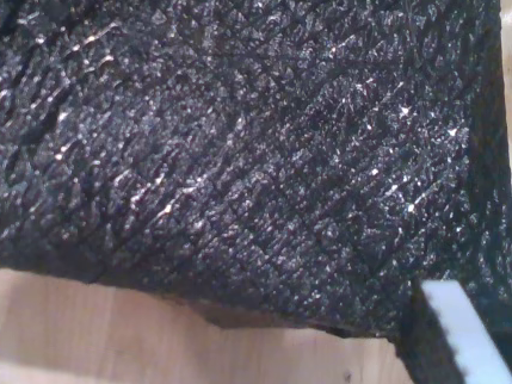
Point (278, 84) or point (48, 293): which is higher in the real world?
Point (278, 84) is higher.
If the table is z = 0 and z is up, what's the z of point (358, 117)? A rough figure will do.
It's 98 millimeters up.
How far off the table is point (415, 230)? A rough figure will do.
It's 99 millimeters up.
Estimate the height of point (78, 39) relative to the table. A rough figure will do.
Its height is 96 millimeters.
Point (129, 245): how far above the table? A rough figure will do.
It's 97 millimeters up.
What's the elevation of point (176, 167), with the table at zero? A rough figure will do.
It's 100 millimeters up.
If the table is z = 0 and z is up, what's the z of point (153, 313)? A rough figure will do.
Its height is 0 millimeters.
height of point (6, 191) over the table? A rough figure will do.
Its height is 96 millimeters.
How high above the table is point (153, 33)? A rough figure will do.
It's 96 millimeters up.
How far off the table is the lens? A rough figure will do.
It's 327 millimeters up.
